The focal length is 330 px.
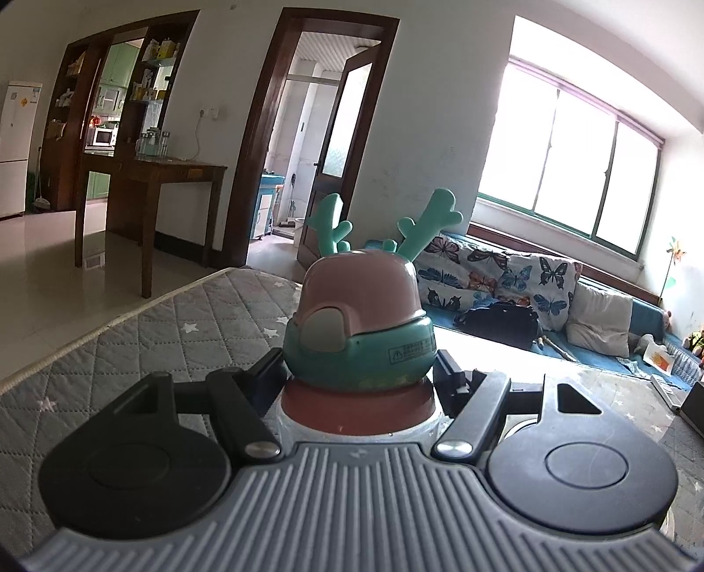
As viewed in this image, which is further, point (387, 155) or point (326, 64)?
point (326, 64)

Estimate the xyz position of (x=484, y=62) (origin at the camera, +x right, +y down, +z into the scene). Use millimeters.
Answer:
(879, -1493, 1826)

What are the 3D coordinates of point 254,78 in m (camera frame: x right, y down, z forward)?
(-0.788, -1.478, 2.046)

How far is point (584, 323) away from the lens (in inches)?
72.53

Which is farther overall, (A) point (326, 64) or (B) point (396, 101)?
(A) point (326, 64)

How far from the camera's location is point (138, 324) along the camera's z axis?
0.363 m

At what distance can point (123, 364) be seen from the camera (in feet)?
0.932

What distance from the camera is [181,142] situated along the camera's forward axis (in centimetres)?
221.3

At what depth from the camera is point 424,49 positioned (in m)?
1.867

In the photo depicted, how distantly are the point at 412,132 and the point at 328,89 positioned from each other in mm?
2442

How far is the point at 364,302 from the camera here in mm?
120

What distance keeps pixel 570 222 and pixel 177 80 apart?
12.248 ft

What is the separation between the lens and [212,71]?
203.9 cm

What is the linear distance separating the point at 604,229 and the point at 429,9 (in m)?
2.507

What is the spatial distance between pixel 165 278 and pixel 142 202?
90.4cm

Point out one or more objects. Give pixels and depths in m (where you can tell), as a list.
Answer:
- pink dome (359, 286)
- teal lid (359, 352): 0.114 m

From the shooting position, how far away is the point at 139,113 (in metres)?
2.367

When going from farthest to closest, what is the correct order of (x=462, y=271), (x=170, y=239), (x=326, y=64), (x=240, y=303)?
(x=326, y=64)
(x=170, y=239)
(x=462, y=271)
(x=240, y=303)
